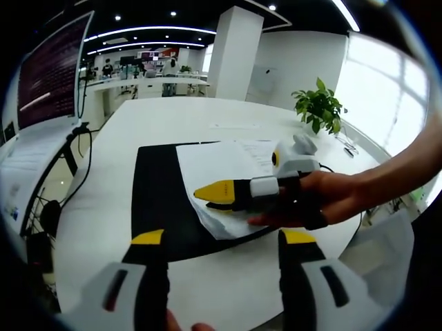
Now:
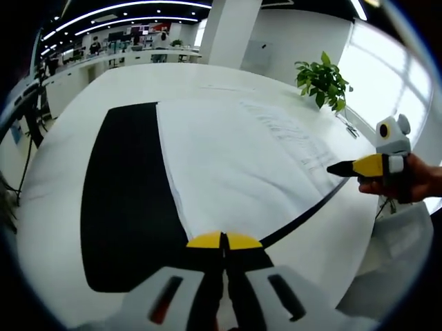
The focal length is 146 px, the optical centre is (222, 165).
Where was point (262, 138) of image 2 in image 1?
[253, 173]
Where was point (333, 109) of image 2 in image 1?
[330, 132]
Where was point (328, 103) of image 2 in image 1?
[325, 127]
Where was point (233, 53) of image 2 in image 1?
[239, 80]
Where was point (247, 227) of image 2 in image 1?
[236, 230]
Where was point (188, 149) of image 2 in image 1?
[202, 184]
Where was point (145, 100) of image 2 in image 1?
[165, 140]
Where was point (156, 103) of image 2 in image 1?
[176, 145]
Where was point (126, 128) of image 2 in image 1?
[156, 166]
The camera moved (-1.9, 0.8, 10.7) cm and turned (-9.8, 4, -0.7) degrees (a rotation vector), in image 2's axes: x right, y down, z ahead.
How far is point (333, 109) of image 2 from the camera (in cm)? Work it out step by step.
Same point in image 1: (330, 132)
Lens distortion: too large to triangulate
Depth by eye ≈ 70.4 cm
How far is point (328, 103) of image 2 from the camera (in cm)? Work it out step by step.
Same point in image 1: (325, 127)
Lens distortion: too large to triangulate
Depth by eye ≈ 72.1 cm
